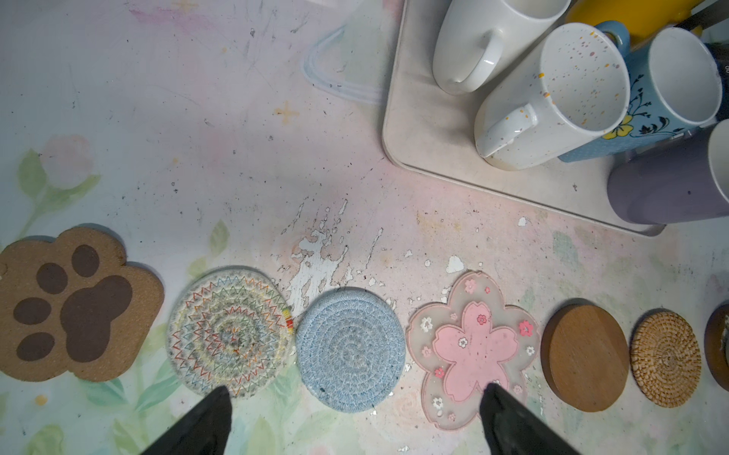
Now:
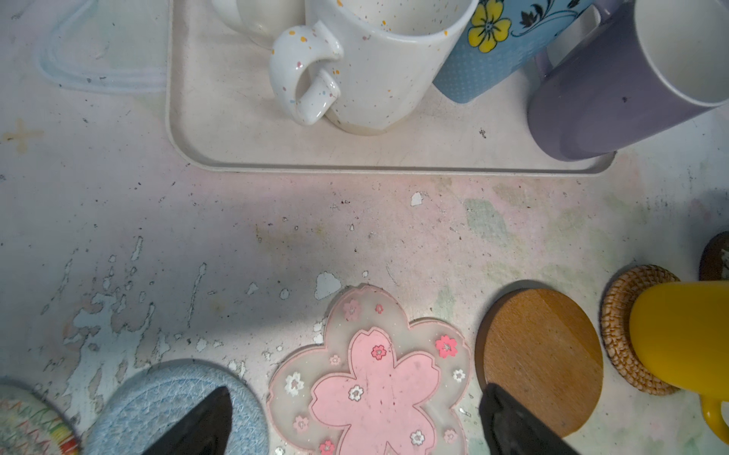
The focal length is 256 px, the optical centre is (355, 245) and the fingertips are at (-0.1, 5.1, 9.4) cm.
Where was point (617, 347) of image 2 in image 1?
[640, 364]
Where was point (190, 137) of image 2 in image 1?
[389, 140]
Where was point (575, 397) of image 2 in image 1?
[605, 387]
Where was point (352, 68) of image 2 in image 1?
[535, 133]
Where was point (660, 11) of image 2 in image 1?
[726, 145]
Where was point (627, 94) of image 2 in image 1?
[691, 190]
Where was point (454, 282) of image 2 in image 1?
[536, 286]
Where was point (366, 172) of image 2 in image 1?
[495, 194]
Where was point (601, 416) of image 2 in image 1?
[618, 409]
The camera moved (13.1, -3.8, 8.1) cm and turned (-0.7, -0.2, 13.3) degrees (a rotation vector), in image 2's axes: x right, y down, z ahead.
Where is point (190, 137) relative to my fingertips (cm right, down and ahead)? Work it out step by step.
Match in image 1: (389, 140)
Lens distortion: small
Without the rotation = (389, 140) rotated by (0.7, 0.2, -13.3) degrees = (365, 131)
Shift in x = 365 - 190 = 175 px
Pixels from centre = 365 - 355 = 10 px
Depth = (focal length · move right - pixels from centre · move ahead) / shift = (256 · 13.1 - 10 · 8.1) / 175 = (3353.6 - 81) / 175 = 3272.6 / 175 = 18.7 cm
Right of the camera ≈ -12.0 cm
Down from the camera ≈ -7.5 cm
From the fingertips = (right, down, depth) - fingertips = (-12.0, -7.5, 18.7) - (-0.1, 5.1, 9.4) = (-11.9, -12.6, 9.3) cm
Between the fingers? no
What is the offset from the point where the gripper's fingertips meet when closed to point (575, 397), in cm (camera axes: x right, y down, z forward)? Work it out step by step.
Match in image 1: (605, 387)
Lens distortion: small
Without the rotation = (605, 387) rotated by (0.7, 0.2, -13.3) degrees = (631, 322)
Shift in y = 322 - 397 = -75 px
Pixels from centre = 322 - 245 = 77 px
Depth = (focal length · move down - pixels from centre · move ahead) / shift = (256 · (-3.8) - 77 · 8.1) / (-75) = (-972.8 - 623.7) / (-75) = -1596.5 / (-75) = 21.3 cm
Right of the camera ≈ 18.3 cm
Down from the camera ≈ 11.7 cm
From the fingertips = (right, down, depth) - fingertips = (18.3, 11.7, 21.3) - (-0.1, 5.1, 9.4) = (18.4, 6.6, 11.9) cm
Between the fingers? no
